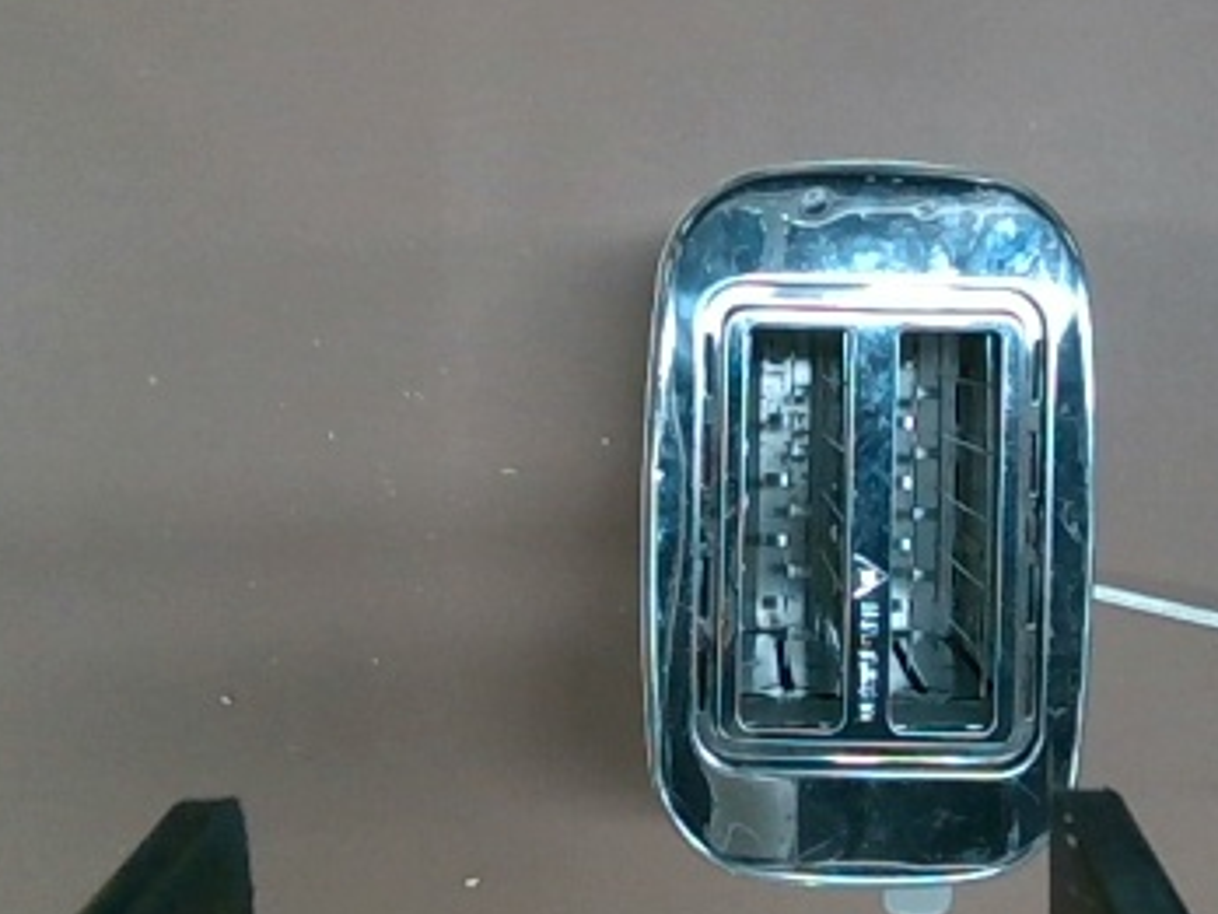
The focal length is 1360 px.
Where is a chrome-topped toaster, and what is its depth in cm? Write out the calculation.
Position in the image: (880, 523)
Endpoints: (869, 169), (869, 880)
Apparent size = 880 - 169 = 711 px
Physical size ≈ 24.6 cm
Depth = focal length · physical size / apparent size = 1360 · 24.6 / 711 = 47.1 cm
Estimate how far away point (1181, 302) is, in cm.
64.7
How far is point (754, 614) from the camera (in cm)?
55.4
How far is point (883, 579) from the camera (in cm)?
46.4
